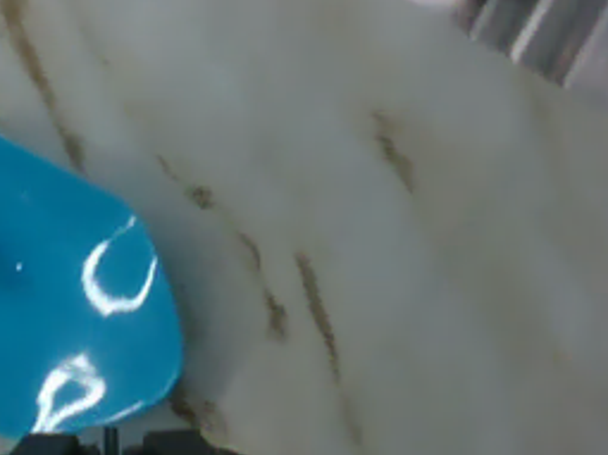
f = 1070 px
Using depth, how far is the spot at column 160, row 84 from the spot at column 354, row 284, in centimeters? 10.7
So how far away from us is the spot at column 354, row 284 in this picture, in centimeters? 42.3
What's the 3D distance the spot at column 177, row 294 to the spot at column 270, row 327, in centimeters? 3.8
Straight-line distance, the spot at column 222, row 396 to the spot at column 53, row 327, in centimeters? 7.0
Camera distance of the spot at column 406, row 17, in centimeters? 42.5
What distance is the spot at column 222, row 396 from the camera at, in centimeters? 41.5
The spot at column 53, row 327 — depth, in centimeters? 39.3
